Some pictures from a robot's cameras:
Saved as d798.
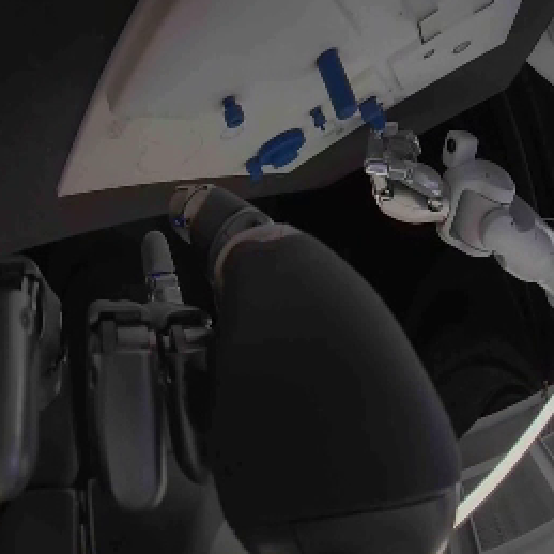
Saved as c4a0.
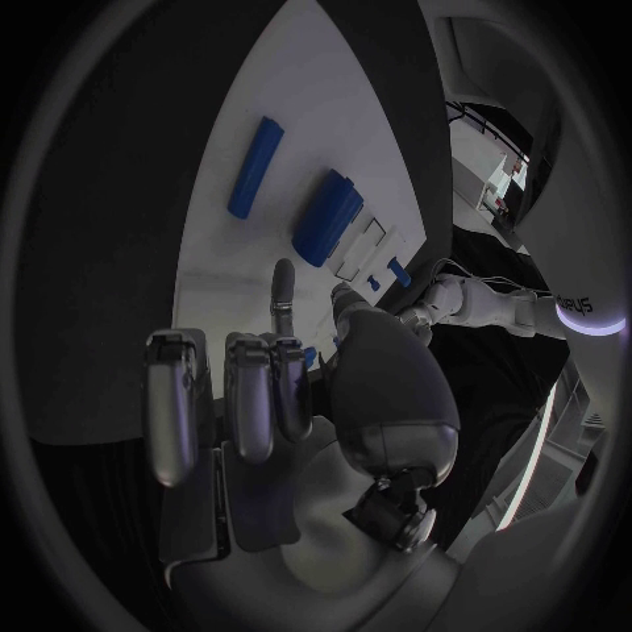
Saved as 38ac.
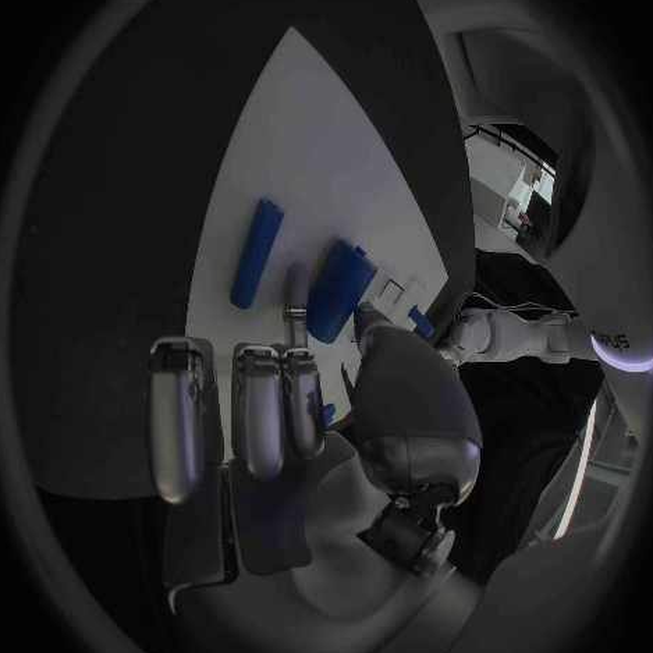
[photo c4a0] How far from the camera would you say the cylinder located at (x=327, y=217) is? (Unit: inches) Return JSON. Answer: {"answer_in": 4.9}
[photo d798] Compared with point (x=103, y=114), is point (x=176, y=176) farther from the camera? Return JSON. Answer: {"answer": true}
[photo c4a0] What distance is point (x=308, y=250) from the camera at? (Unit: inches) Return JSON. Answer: {"answer_in": 5.4}
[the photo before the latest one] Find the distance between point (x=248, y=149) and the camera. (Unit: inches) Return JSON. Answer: {"answer_in": 3.4}
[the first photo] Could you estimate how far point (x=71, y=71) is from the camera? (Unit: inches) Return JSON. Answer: {"answer_in": 4.1}
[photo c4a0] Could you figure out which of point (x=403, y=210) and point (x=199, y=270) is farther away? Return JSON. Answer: {"answer": "point (x=403, y=210)"}
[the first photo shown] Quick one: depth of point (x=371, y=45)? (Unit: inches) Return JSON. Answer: {"answer_in": 8.0}
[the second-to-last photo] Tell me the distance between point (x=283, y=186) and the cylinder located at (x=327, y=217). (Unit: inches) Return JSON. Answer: {"answer_in": 1.5}
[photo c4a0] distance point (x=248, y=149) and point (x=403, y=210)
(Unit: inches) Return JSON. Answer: {"answer_in": 8.3}
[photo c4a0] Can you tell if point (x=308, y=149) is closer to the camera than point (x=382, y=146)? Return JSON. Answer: {"answer": true}
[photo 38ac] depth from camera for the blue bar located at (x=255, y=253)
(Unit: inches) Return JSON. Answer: {"answer_in": 3.7}
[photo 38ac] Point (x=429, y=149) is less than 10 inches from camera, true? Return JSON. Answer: {"answer": true}
